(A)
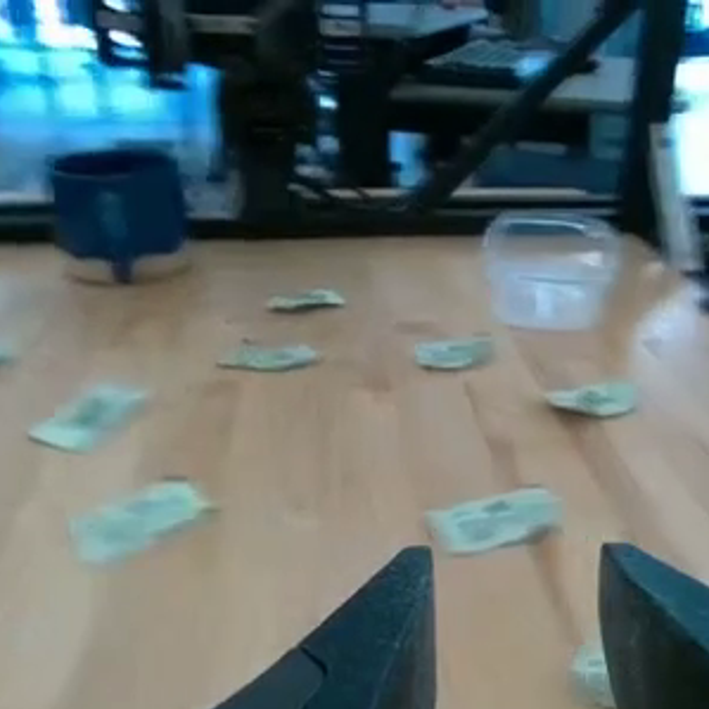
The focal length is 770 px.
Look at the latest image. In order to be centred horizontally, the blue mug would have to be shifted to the right.
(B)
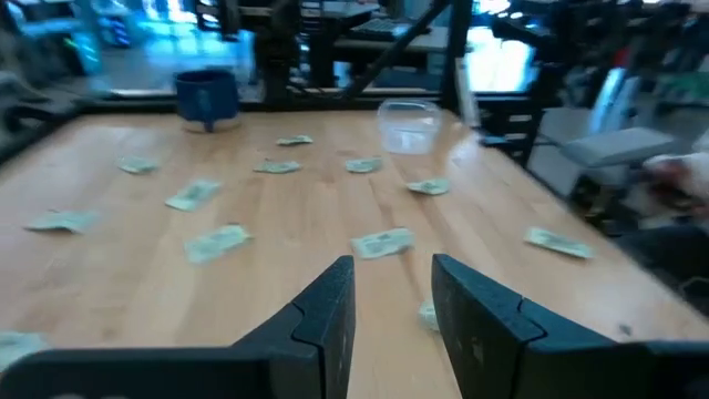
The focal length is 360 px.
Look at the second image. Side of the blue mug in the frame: left.
